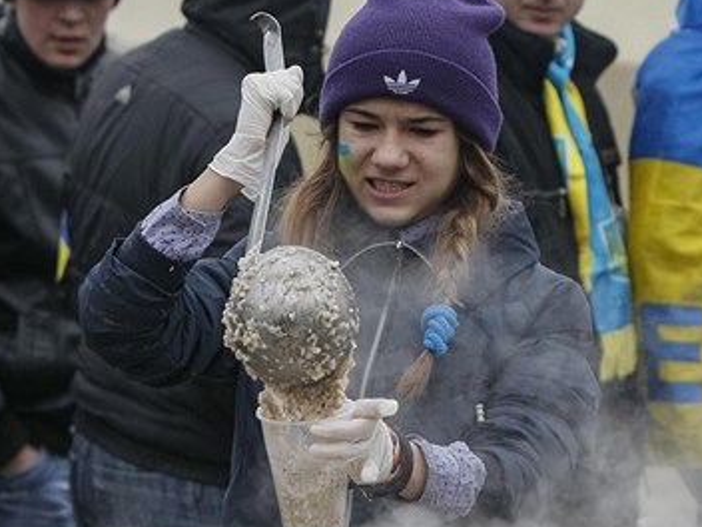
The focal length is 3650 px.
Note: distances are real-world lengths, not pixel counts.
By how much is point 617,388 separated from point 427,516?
7.67 feet

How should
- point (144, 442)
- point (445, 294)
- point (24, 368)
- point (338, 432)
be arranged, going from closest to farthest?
point (338, 432) → point (445, 294) → point (144, 442) → point (24, 368)

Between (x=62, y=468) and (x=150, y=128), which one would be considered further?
(x=62, y=468)

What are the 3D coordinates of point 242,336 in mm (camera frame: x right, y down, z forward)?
(-130, 87, 4375)

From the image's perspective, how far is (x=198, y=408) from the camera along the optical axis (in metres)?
6.45

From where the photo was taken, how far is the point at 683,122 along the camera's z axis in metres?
7.79

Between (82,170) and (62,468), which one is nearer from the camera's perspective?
(82,170)

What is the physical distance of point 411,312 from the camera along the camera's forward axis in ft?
16.7

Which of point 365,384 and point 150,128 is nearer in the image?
point 365,384

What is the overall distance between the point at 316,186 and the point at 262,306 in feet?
3.12

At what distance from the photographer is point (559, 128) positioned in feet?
23.9

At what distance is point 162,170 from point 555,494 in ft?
3.72

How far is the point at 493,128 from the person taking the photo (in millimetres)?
5165

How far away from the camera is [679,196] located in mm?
7736

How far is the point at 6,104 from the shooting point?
8771mm

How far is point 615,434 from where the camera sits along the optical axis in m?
7.57

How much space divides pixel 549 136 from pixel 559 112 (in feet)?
0.30

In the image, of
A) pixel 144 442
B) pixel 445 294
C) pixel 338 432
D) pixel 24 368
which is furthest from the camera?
pixel 24 368

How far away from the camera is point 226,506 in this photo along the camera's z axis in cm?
530

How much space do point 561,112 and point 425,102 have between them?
2362 millimetres

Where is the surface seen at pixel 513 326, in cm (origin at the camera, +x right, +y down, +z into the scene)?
(23, 9, 512)

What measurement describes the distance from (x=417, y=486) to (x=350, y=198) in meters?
0.71

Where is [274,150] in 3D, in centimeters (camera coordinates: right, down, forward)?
(-10, -15, 474)
